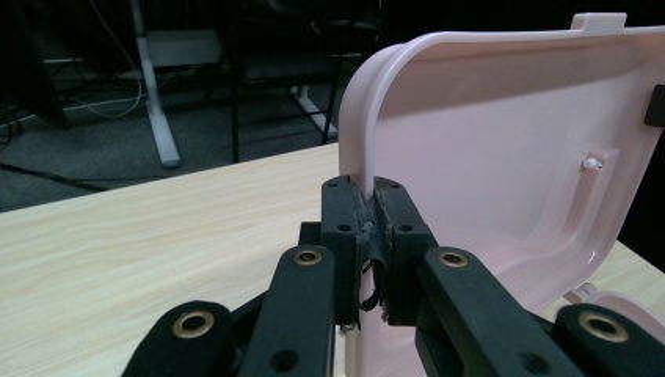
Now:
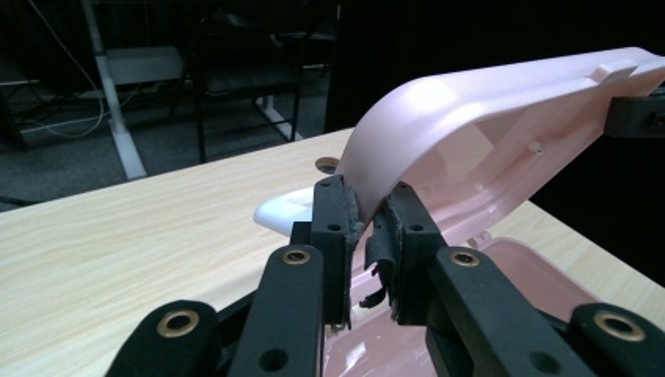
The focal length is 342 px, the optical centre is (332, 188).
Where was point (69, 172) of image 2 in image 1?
[107, 151]
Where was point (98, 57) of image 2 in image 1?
[138, 38]
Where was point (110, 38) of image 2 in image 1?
[151, 20]
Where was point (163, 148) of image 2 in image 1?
[197, 132]
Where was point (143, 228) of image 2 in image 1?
[178, 232]
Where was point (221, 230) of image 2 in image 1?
[259, 239]
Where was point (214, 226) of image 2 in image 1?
[251, 235]
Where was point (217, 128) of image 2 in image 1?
[250, 114]
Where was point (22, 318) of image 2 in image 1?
[54, 325]
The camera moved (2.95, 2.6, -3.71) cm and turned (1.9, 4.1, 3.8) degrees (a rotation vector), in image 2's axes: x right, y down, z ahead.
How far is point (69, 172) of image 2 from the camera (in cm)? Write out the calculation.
In image 1: (107, 151)
Lens distortion: small
Corrected for the turn = (107, 151) rotated by (-1.9, -4.1, -3.8) degrees = (69, 177)
Disparity in y = 177 - 172 = 5 px, too small to triangulate
Depth ≈ 136.8 cm
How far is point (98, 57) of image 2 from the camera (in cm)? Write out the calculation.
In image 1: (138, 38)
Lens distortion: small
Corrected for the turn = (138, 38) rotated by (-1.9, -4.1, -3.8) degrees = (98, 59)
Disparity in y = 59 - 57 = 2 px, too small to triangulate
Depth ≈ 132.4 cm
